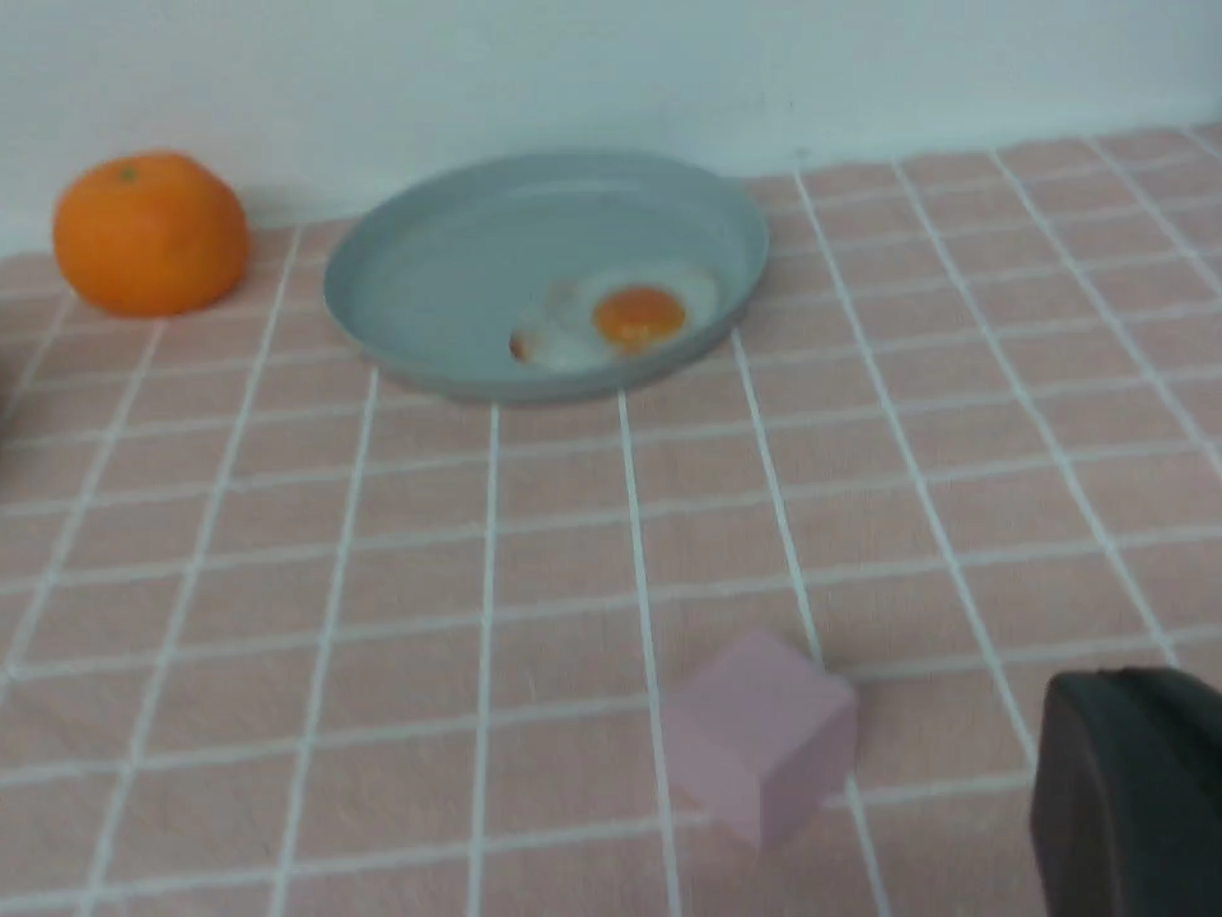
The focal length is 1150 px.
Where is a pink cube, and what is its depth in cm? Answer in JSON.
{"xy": [760, 727], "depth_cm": 26.2}
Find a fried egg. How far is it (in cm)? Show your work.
Position in the image: (614, 313)
Opposite edges: (509, 343), (717, 287)
Size in pixels = √((717 - 509)² + (343 - 287)²) = 215 px
Physical size ≈ 8.7 cm
Distance from the camera = focal length · physical size / size in pixels = 1150 · 8.7 / 215 = 46.5 cm
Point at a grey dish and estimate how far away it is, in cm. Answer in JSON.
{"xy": [512, 224], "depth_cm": 53.2}
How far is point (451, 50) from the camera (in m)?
0.514
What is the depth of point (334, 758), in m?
0.312
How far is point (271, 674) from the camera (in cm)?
33.7
